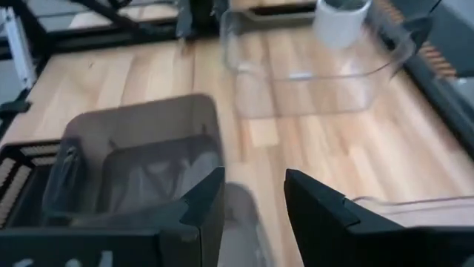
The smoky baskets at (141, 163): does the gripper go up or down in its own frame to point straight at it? Down
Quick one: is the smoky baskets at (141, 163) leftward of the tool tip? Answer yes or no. Yes
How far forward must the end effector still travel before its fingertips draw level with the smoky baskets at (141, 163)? 23.0 cm
